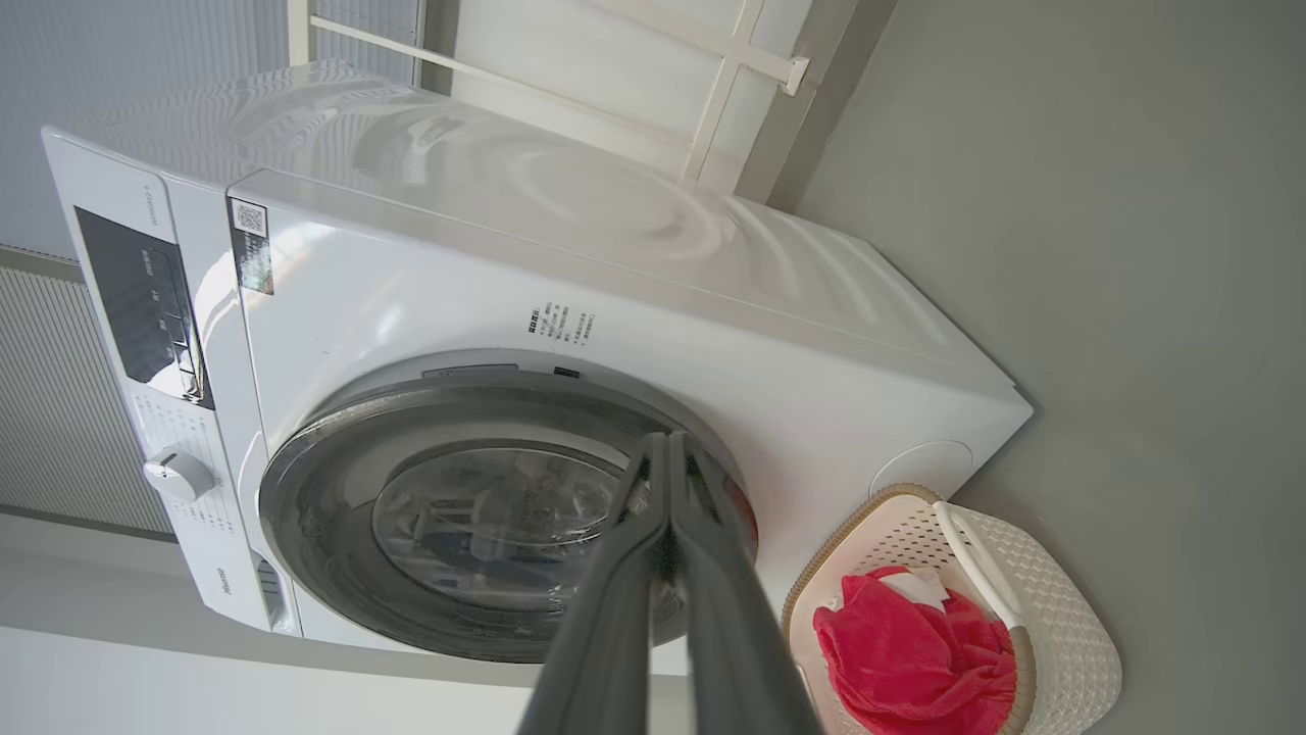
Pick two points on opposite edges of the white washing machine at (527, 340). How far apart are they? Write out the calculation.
True size ≈ 86.1 cm
Endpoints: (134, 426), (886, 262)
Size in pixels = √((886 − 134)² + (426 − 262)²) = 770 px
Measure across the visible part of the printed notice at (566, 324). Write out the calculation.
True size ≈ 4.9 cm
Endpoints: (531, 315), (592, 331)
Size in pixels = √((592 − 531)² + (331 − 315)²) = 63 px
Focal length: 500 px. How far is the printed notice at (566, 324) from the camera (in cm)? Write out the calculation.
Distance from the camera = focal length × true size ÷ size in pixels = 500 × 4.9 ÷ 63 = 38.9 cm
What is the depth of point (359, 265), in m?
0.360
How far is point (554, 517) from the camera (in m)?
0.561
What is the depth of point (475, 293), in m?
0.377
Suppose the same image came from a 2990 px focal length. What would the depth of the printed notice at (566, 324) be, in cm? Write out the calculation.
Distance from the camera = focal length × true size ÷ size in pixels = 2990 × 4.9 ÷ 63 = 232.6 cm
